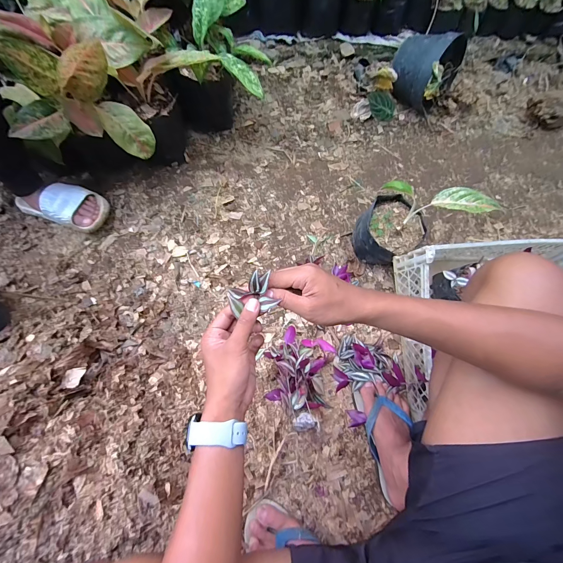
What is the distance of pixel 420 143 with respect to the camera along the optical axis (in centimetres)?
95.8

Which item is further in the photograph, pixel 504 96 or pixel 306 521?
pixel 504 96

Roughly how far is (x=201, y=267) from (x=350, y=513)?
647mm

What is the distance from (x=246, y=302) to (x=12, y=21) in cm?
92.3

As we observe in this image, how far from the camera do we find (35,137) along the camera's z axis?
63.5 centimetres

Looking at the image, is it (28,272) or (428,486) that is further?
(28,272)

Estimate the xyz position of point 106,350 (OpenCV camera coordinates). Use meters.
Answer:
(-0.380, 0.151, 0.611)

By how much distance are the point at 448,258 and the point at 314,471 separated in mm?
592

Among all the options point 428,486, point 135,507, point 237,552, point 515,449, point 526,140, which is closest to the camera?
point 237,552

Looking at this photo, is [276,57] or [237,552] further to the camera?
[276,57]

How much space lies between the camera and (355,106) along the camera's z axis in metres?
1.000

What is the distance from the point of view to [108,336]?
64.0 cm

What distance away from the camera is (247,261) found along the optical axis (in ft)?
2.504

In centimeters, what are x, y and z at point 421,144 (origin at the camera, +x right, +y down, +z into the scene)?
(47.7, -46.5, 95.5)

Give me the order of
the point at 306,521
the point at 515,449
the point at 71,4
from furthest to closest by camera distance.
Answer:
the point at 71,4 > the point at 306,521 > the point at 515,449

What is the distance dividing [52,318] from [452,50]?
140.3 cm

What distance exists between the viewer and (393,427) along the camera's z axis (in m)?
0.582

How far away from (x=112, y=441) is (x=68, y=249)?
0.549 m

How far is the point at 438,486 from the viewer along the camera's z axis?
14.97 inches

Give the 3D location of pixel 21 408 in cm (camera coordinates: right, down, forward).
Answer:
(-43.4, 21.3, 46.9)

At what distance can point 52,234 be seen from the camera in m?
0.796

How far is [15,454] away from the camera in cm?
42.7

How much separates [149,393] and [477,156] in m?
1.181
